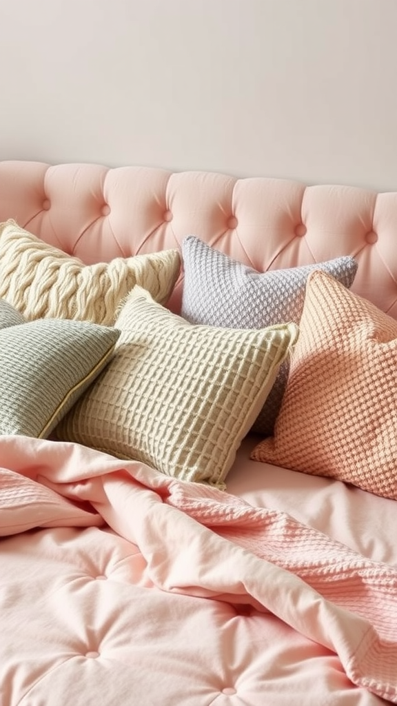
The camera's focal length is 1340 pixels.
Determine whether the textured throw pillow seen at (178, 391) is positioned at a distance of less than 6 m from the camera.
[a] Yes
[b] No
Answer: [a]
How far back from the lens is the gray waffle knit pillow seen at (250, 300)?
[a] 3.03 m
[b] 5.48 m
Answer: [a]
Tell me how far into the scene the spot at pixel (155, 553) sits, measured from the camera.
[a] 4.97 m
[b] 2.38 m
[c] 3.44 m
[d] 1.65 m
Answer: [b]
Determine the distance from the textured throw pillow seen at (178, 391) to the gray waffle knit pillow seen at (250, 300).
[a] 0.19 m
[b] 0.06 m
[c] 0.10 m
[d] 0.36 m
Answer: [d]
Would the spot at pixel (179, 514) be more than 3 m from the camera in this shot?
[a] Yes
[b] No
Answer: [b]
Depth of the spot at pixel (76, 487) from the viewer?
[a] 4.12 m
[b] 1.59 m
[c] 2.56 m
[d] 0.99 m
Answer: [c]
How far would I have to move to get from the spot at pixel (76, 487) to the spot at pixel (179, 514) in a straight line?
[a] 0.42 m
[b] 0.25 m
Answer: [b]
